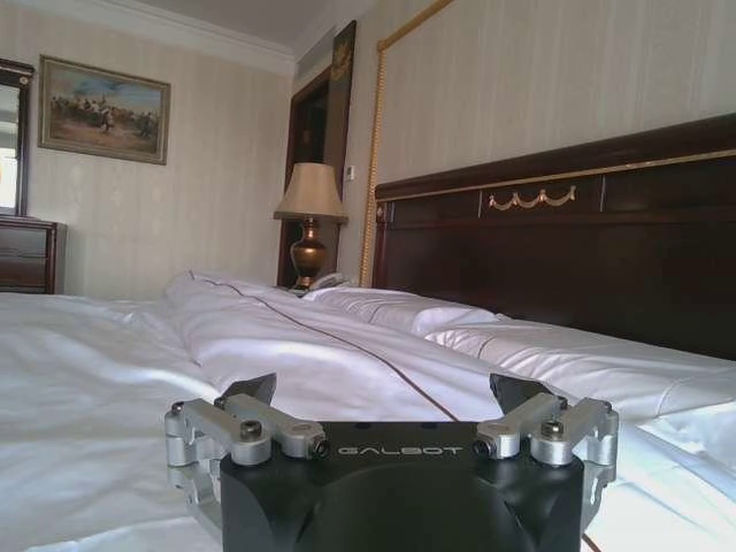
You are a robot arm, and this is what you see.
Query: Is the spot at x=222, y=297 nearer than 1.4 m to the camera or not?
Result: Yes
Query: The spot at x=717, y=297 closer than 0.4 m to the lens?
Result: No
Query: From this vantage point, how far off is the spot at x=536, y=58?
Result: 1.48 m
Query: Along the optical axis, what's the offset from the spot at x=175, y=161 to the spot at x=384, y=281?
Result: -1.18 m
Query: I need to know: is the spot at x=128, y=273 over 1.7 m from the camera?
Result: Yes
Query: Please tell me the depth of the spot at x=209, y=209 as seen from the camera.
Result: 3.52 m
